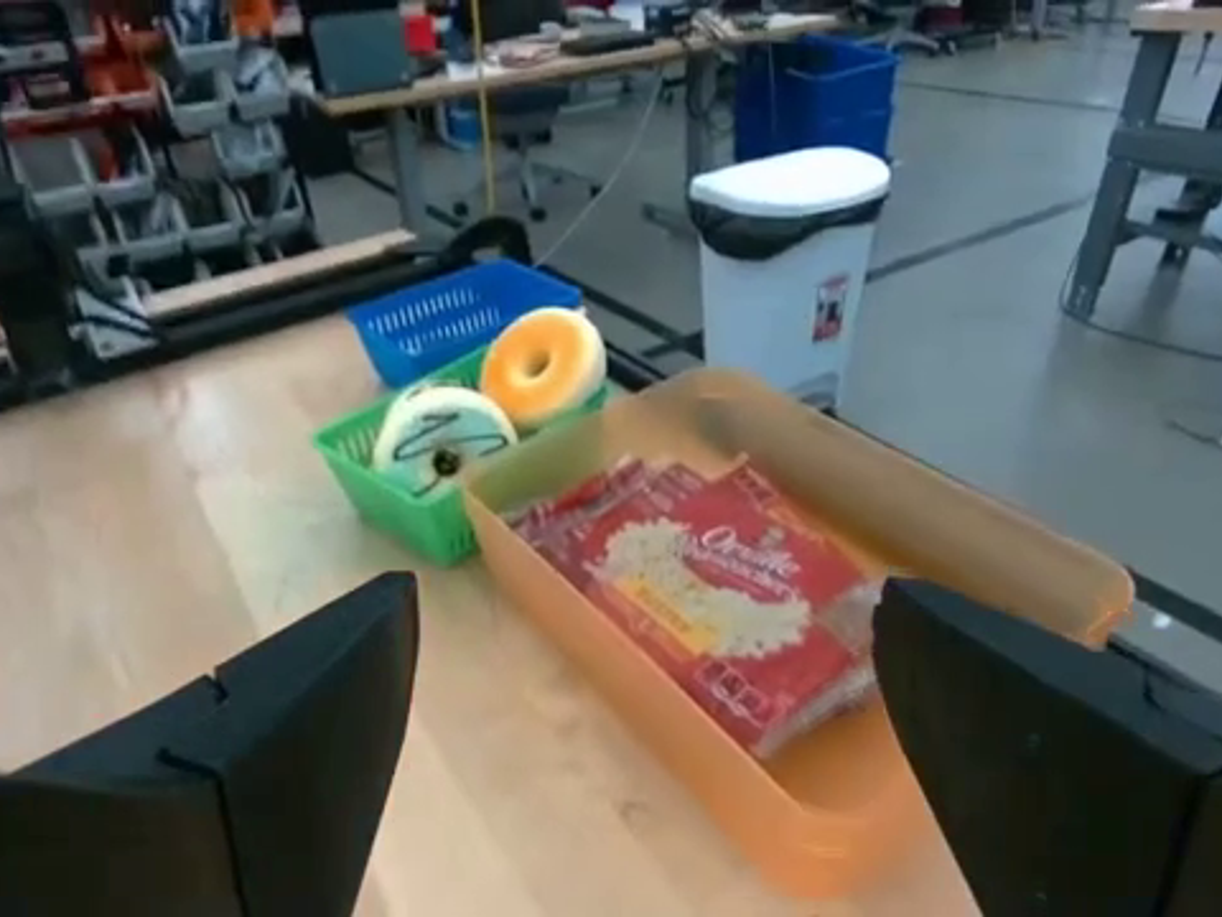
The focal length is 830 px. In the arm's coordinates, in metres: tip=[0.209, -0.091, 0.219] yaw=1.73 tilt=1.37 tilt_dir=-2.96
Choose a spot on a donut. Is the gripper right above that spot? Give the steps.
Donut: pixel (543, 370)
Going straight down, the gripper lands: below the image
Gap right in the image ≈ -0.037 m
Gap up in the image ≈ 0.378 m
Image right, in the arm's axes = (cos(yaw), sin(yaw)) = (cos(1.73), sin(1.73)) = (-0.159, 0.987)
Image up, in the arm's axes = (-sin(yaw), cos(yaw)) = (-0.987, -0.159)
Move = gap right · image right + gap up · image up = -0.037 · (-0.159, 0.987) + 0.378 · (-0.987, -0.159) = (-0.367, -0.097) m
New position = tip + move = (0.209, -0.091) + (-0.367, -0.097) = (-0.158, -0.188) m
Length of the move = √((-0.367)² + (-0.097)²) = 0.380 m
Lined up (within 0.02 m)? 0.380 ≥ 0.02, so no
